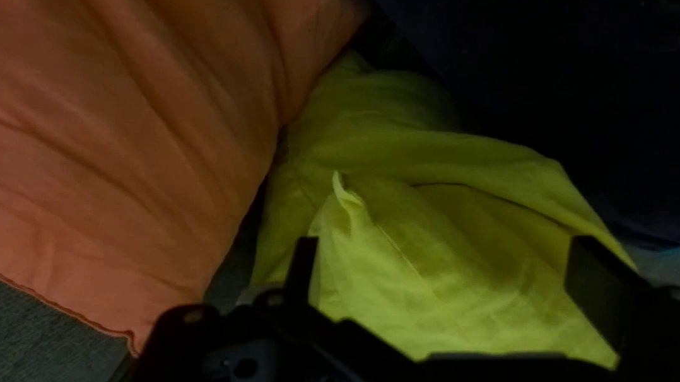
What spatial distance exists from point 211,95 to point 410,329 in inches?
6.79

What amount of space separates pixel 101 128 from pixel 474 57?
0.778 ft

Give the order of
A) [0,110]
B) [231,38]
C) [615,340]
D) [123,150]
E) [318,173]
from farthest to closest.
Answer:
1. [318,173]
2. [231,38]
3. [123,150]
4. [0,110]
5. [615,340]

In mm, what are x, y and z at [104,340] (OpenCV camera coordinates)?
(-163, 104, 329)

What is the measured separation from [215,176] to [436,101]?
0.683 ft

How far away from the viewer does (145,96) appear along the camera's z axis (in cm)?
24.3

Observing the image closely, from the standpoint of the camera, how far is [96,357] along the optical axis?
324mm

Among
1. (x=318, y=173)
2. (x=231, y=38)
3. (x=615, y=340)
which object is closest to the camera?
(x=615, y=340)

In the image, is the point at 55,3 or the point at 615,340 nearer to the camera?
the point at 615,340

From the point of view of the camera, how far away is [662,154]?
32.7 cm

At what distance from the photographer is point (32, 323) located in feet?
0.960

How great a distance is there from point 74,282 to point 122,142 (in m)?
0.081

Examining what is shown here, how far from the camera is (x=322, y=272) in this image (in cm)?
27.2

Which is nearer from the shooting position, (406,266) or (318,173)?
(406,266)

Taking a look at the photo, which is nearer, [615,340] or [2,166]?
[615,340]

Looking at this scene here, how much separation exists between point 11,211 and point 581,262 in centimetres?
24.5

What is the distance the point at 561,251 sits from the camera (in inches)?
11.22

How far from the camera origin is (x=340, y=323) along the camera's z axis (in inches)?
3.87

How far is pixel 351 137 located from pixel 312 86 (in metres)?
0.074

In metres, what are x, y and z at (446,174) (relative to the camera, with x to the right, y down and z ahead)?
(0.069, -0.011, 0.299)

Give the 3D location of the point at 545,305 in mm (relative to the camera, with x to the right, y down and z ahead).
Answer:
(114, 64, 252)

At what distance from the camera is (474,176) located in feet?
0.969

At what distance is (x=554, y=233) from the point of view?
290 mm
